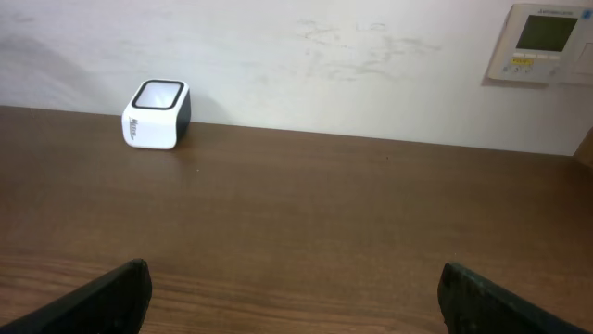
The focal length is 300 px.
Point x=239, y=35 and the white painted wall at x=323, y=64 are 16.5 centimeters apart.
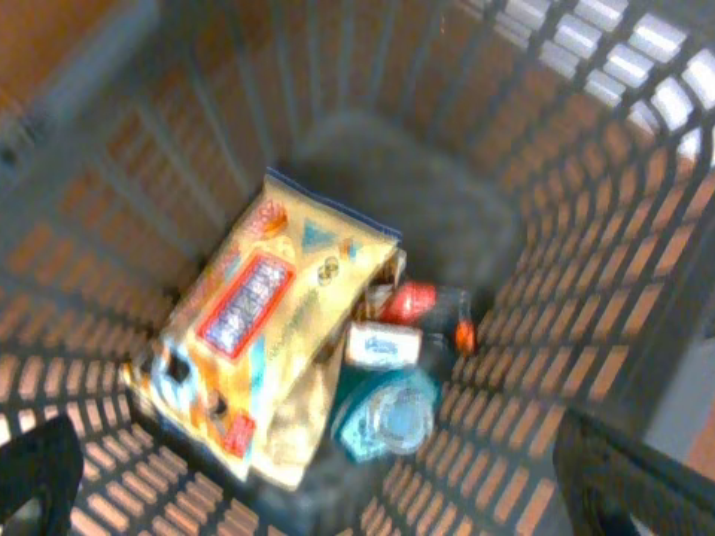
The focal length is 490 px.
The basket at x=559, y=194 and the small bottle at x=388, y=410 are 22.6 centimeters apart.
